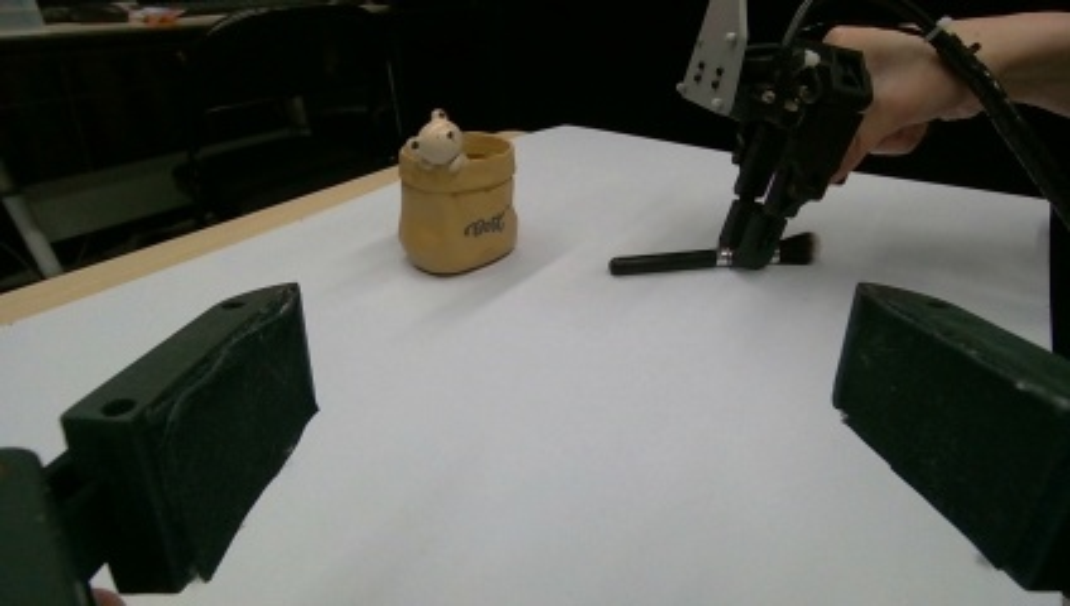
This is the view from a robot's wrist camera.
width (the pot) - 74 mm.
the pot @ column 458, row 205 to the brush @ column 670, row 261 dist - 148 mm.
